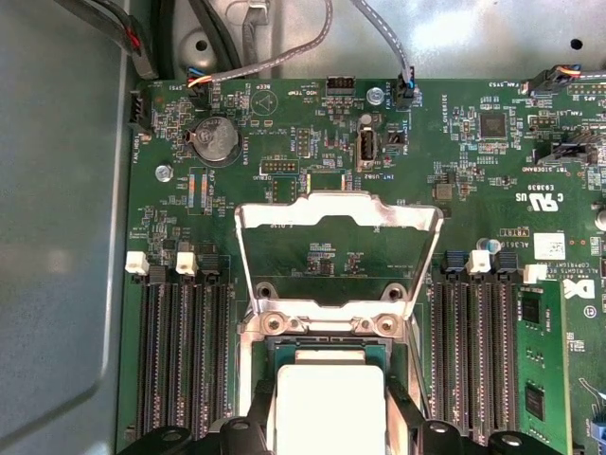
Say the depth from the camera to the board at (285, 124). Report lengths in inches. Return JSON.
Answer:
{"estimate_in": 6.7}
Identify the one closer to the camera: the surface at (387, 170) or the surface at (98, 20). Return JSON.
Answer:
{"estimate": "surface at (98, 20)"}
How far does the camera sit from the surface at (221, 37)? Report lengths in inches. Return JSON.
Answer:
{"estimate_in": 7.3}
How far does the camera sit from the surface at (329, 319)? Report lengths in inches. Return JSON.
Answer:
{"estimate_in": 6.1}
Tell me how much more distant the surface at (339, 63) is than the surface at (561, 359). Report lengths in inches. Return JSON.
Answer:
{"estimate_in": 2.4}
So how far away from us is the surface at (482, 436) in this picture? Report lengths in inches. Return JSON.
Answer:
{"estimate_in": 5.9}
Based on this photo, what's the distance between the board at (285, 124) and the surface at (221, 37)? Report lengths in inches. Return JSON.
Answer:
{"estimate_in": 2.4}
